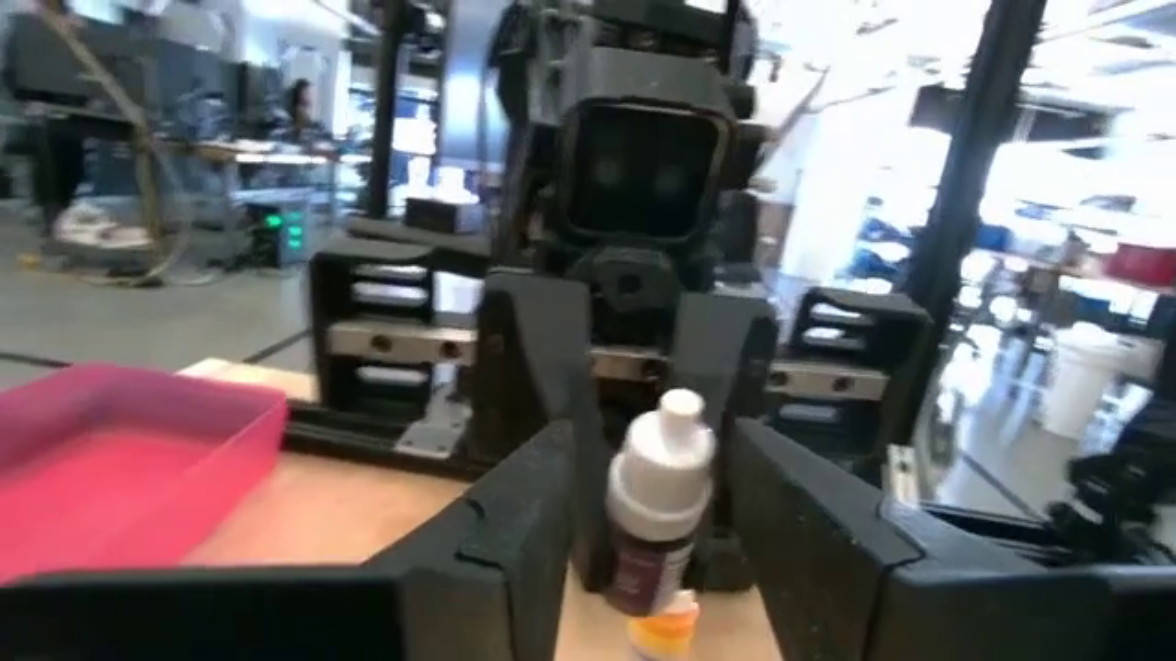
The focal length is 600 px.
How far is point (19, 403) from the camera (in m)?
0.45
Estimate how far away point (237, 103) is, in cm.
463.2
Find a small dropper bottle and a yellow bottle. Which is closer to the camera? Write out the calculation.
Small dropper bottle: at (658, 470), depth ≈ 9.8 cm
Yellow bottle: at (658, 634), depth ≈ 31.6 cm
Compare the depths: 9.8 < 31.6
Answer: small dropper bottle
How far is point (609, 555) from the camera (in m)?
0.11
